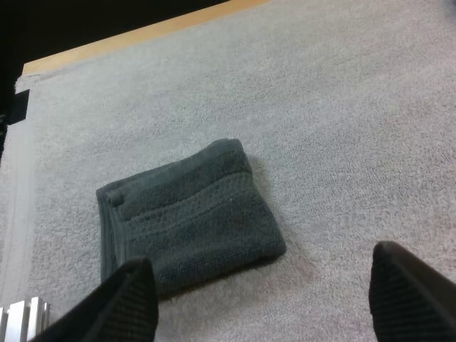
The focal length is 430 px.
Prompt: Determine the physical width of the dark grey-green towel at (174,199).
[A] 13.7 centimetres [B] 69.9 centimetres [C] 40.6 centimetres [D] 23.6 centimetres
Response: A

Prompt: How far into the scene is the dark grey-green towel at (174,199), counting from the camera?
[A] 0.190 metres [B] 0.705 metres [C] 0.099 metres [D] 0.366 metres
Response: D

